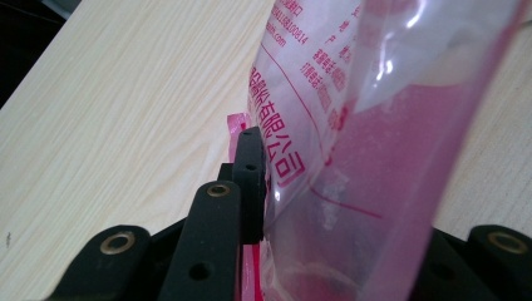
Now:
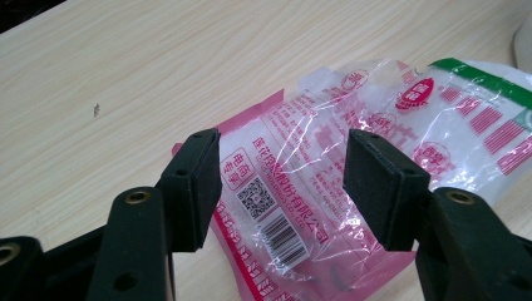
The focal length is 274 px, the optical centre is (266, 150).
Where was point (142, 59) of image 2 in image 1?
[41, 167]
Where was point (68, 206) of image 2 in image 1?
out of view
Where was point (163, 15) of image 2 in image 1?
[55, 109]
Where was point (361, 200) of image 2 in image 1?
on the gripper
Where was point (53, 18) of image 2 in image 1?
out of view
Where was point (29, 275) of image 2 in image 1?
on the gripper
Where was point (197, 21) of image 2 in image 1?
[81, 105]
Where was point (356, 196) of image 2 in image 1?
on the gripper
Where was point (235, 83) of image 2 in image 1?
[113, 166]
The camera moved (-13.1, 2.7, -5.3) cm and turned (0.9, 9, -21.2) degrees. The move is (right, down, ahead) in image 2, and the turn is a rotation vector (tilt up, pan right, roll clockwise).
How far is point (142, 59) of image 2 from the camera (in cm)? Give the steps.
Same point in image 1: (41, 167)
Lens distortion: small
Corrected for the turn = (41, 167) rotated by (-0.9, -9, 21.2) degrees = (-31, 70)
Parallax in x = -31 − 142 = -173 px
Pixels from centre = -31 − 266 = -297 px
Depth = (focal length × move right − pixels from centre × move ahead) / parallax = (274 × (-13.1) − (-297) × (-5.3)) / (-173) = (-3589.4 − 1574.1) / (-173) = -5163.5 / (-173) = 29.8 cm
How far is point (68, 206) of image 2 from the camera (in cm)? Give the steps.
Same point in image 1: out of view, so can't triangulate
Estimated depth ≈ 22.6 cm
